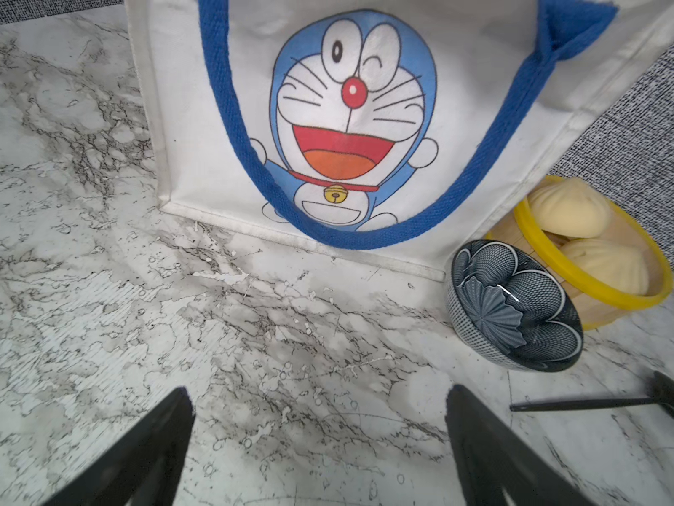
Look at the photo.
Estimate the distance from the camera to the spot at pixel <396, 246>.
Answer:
Roughly 29.8 centimetres from the viewpoint.
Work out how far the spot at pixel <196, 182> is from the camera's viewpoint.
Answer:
25.4 centimetres from the camera.
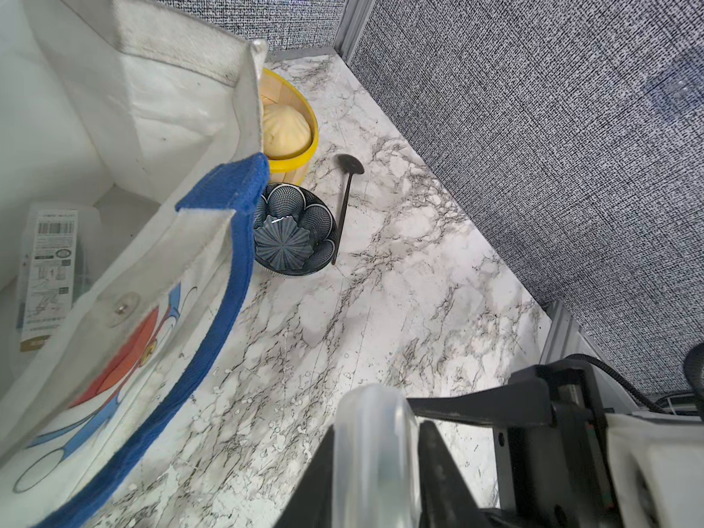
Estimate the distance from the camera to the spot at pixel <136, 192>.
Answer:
Roughly 31.0 centimetres from the viewpoint.
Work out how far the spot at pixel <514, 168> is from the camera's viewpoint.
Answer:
57.2 centimetres from the camera.
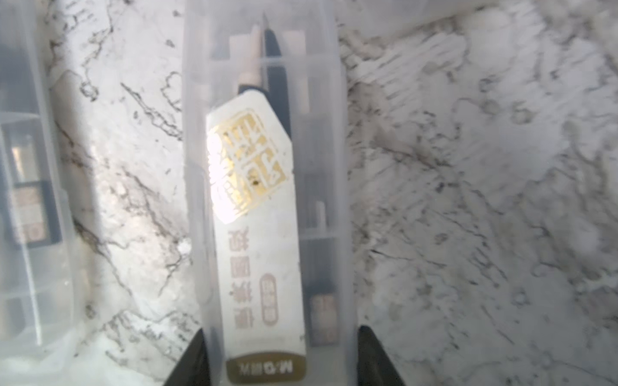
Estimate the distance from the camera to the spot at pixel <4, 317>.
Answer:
Roughly 7.6 centimetres from the viewpoint.
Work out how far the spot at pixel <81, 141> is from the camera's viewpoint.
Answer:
8.8 centimetres from the camera.
